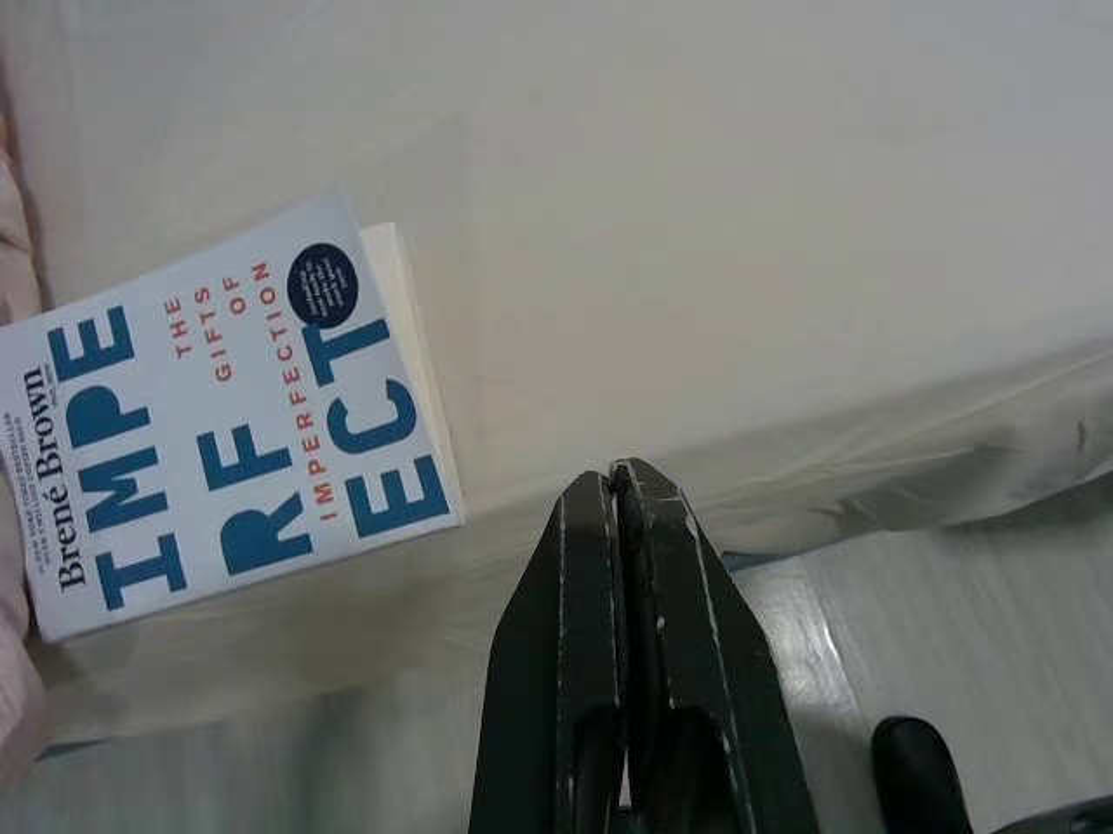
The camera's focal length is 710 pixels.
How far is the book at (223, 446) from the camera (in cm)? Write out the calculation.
True size ≈ 15.0 cm
Opposite edges: (171, 265), (261, 579)
Apparent size = √((261 - 171)² + (579 - 265)²) = 327 px
Distance from the camera = focal length · true size / apparent size = 710 · 15.0 / 327 = 32.6 cm
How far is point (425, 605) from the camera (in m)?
0.380
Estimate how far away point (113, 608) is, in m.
0.312
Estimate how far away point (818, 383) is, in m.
0.331
